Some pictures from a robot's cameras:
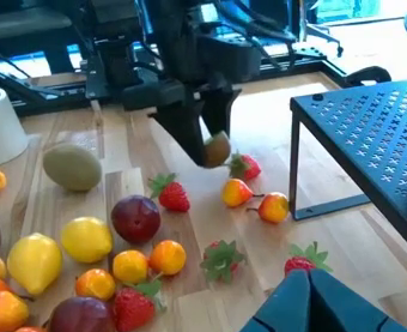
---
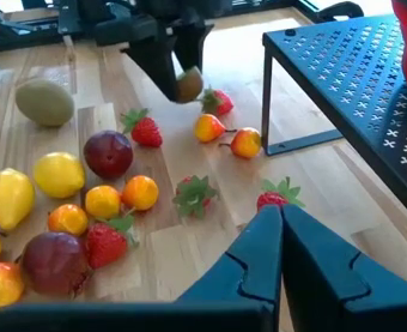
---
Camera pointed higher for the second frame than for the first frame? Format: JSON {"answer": "no"}
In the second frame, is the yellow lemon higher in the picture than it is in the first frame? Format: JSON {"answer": "yes"}
